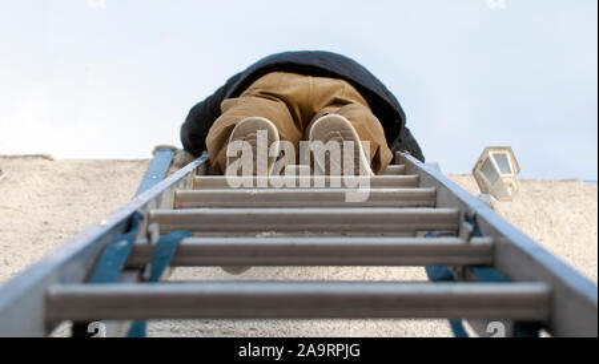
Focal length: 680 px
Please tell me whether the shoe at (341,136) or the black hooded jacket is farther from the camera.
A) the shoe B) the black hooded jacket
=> B
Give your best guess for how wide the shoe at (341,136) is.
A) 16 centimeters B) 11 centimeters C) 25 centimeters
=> B
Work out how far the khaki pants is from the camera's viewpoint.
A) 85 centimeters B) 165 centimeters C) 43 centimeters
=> B
